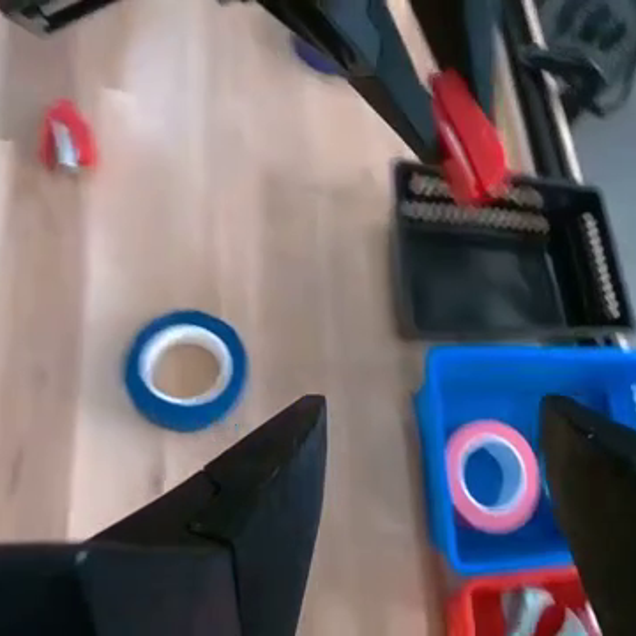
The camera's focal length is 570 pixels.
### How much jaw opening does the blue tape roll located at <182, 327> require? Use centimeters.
6.0

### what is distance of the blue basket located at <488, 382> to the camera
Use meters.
0.351

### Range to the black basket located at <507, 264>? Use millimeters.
414

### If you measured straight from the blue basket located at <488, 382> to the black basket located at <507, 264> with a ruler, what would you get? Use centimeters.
10.4

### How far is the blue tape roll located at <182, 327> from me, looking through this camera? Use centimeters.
30.4

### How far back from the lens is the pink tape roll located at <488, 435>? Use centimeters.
33.0

